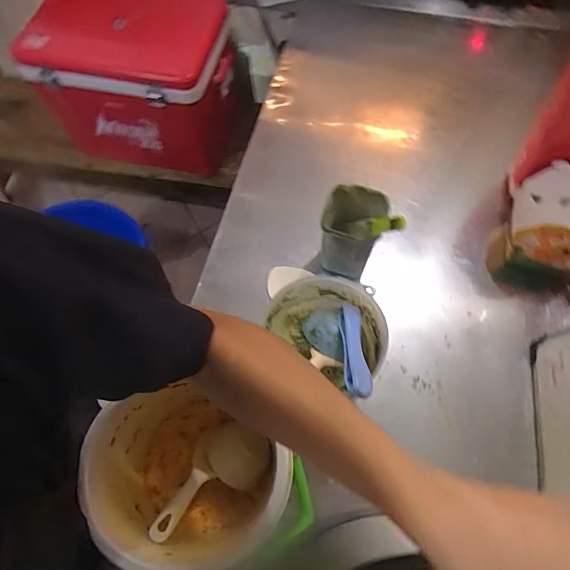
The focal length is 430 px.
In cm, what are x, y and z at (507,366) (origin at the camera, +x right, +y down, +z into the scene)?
(37.0, 13.6, 72.4)

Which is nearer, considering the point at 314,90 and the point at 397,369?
the point at 397,369

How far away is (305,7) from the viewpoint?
1129mm

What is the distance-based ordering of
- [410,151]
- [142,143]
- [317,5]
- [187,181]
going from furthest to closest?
[187,181] > [142,143] > [317,5] > [410,151]

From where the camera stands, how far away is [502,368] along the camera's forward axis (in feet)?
2.36

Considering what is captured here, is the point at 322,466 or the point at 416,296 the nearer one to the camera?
the point at 322,466

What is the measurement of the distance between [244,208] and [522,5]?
807 mm

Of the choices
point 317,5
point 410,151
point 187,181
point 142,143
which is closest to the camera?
point 410,151

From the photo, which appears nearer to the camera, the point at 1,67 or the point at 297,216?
the point at 297,216

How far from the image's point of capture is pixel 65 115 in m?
1.21

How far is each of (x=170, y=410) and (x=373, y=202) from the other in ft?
1.43

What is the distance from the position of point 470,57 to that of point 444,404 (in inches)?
31.94

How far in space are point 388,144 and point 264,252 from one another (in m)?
0.36

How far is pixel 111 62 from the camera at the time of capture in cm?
101.3

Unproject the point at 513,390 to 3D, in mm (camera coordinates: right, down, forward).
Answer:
(370, 170, 701)

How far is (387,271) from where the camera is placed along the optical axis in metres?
0.79

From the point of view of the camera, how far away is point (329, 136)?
3.029 feet

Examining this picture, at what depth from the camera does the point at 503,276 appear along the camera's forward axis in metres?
0.79

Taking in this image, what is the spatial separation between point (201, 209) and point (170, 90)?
33.81 inches

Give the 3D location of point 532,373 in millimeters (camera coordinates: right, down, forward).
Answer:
(409, 147, 717)

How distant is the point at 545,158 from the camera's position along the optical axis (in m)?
0.71

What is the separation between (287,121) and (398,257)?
46.1cm

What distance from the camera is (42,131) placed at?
147.6cm
